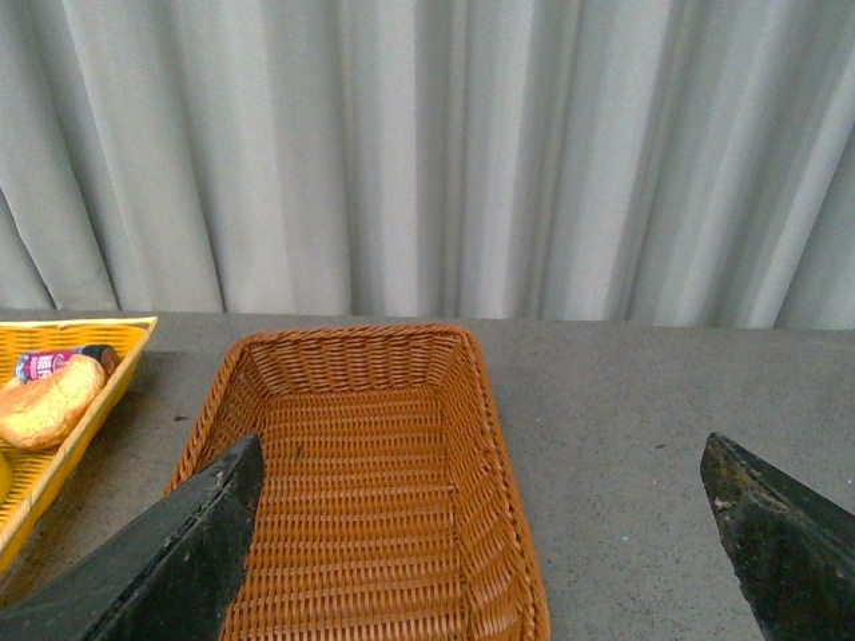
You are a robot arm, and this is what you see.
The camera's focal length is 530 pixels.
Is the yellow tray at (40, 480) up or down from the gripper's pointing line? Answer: down
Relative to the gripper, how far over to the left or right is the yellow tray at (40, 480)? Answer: 29.3 cm left
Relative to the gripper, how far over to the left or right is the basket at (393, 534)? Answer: 3.4 cm left
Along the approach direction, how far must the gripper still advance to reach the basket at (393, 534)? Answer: 18.8 cm
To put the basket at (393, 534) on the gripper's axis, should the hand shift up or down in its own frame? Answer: down
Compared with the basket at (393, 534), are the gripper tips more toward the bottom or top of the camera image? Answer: top
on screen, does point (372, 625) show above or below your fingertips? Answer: below
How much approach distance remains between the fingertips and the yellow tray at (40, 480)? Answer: 20.1 cm
